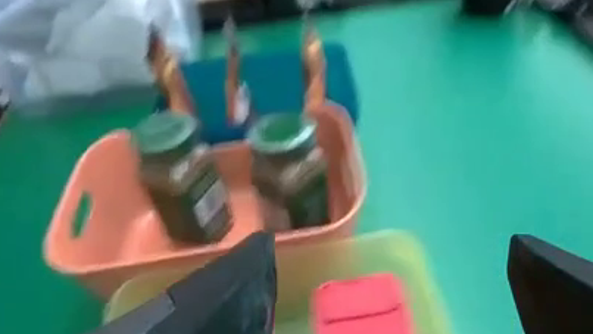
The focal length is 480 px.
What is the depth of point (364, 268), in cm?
31.1
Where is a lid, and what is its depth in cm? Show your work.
Pixel: (164, 131)
Edge pixels: (135, 145), (192, 117)
Size in pixels = √((192 - 135)² + (145 - 117)²) = 64 px
Physical size ≈ 4.2 cm
Depth = focal length × physical size / size in pixels = 480 × 4.2 / 64 = 31.5 cm
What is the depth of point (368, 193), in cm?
43.0
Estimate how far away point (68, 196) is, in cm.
32.9
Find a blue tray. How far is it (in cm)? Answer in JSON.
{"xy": [272, 71], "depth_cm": 50.4}
